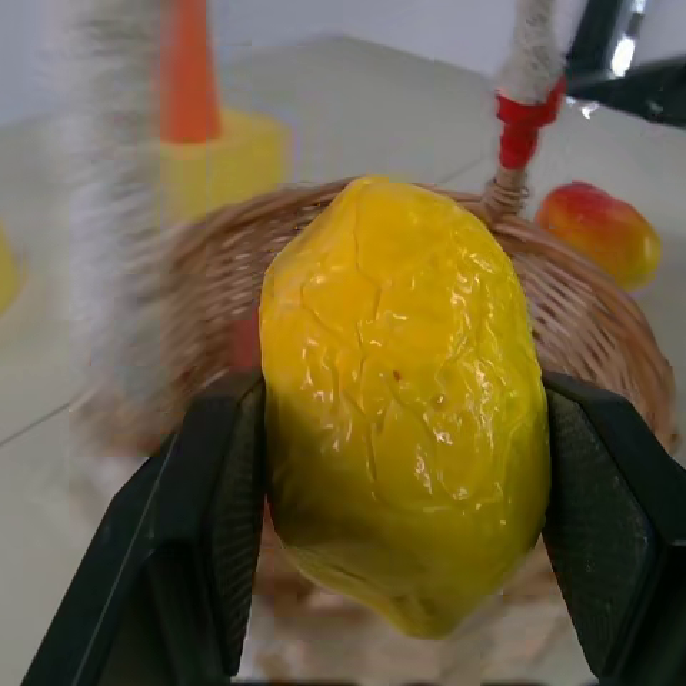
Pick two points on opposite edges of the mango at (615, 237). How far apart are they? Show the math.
Physical span: about 8.7 cm
Endpoints: (552, 190), (654, 267)
Span in pixels = sqrt((654 - 552)^2 + (267 - 190)^2) = 128 px
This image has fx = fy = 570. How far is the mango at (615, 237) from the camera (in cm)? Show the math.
Depth = focal length * physical span / span in pixels = 570 * 8.7 / 128 = 38.7 cm
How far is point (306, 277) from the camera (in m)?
0.087
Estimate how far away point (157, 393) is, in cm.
10.1
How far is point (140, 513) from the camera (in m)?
0.065
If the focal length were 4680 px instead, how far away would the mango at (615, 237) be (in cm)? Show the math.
Depth = focal length * physical span / span in pixels = 4680 * 8.7 / 128 = 318.1 cm
